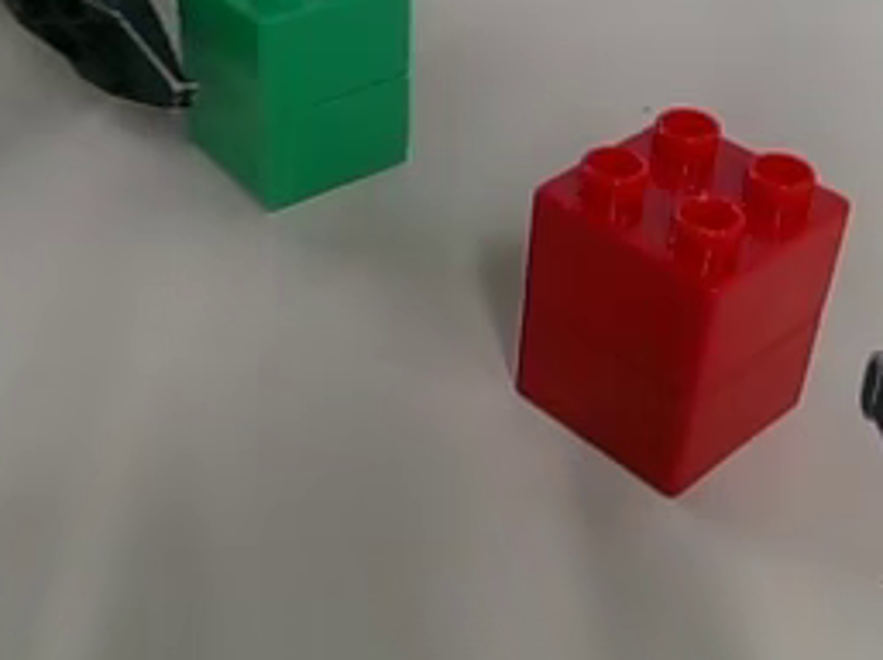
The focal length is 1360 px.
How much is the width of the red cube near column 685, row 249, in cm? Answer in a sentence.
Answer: The red cube near column 685, row 249 has a width of 4.1 centimeters.
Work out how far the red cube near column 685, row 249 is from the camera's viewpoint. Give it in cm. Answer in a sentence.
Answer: As far as I can tell, the red cube near column 685, row 249 is 17.4 centimeters from the camera.
